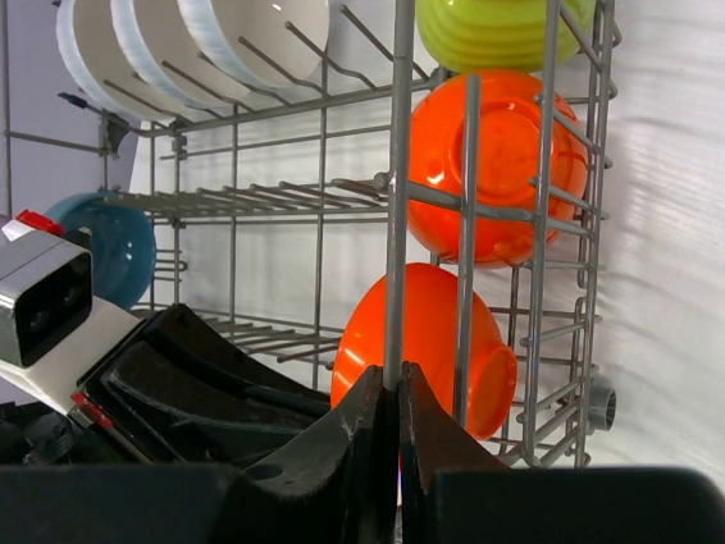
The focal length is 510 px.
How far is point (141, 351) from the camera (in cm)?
22.7
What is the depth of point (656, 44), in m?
0.300
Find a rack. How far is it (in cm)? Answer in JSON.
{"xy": [342, 206], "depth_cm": 40.2}
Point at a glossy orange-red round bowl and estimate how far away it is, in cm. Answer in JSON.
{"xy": [510, 113], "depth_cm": 23.4}
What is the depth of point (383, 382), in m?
0.125
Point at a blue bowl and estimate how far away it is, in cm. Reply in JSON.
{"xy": [123, 243], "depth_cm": 47.0}
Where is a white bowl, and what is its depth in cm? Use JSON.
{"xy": [218, 19], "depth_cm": 30.3}
